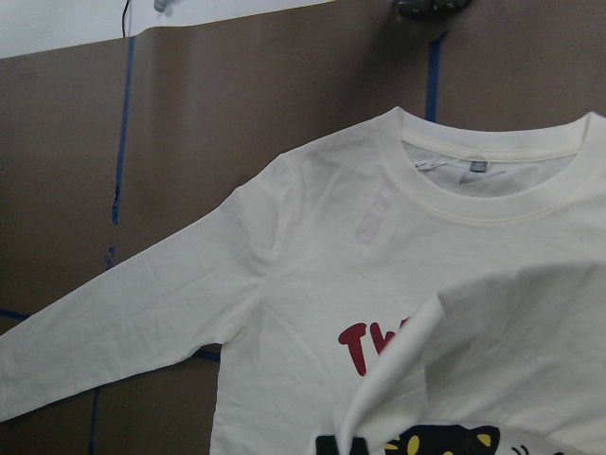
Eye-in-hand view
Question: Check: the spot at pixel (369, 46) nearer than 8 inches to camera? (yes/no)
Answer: no

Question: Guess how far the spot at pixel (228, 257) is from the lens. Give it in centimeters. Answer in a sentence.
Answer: Measured from the camera, the spot at pixel (228, 257) is 50.0 centimeters away.

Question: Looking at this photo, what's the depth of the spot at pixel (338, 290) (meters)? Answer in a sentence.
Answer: In camera coordinates, the spot at pixel (338, 290) has a depth of 0.443 meters.

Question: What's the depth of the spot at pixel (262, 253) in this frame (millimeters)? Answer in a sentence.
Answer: The camera is separated from the spot at pixel (262, 253) by 483 millimeters.

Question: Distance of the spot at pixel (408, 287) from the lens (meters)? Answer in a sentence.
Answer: The spot at pixel (408, 287) is at a depth of 0.416 meters.

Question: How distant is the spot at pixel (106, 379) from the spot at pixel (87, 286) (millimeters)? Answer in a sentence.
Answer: The segment joining the spot at pixel (87, 286) and the spot at pixel (106, 379) has a length of 124 millimeters.

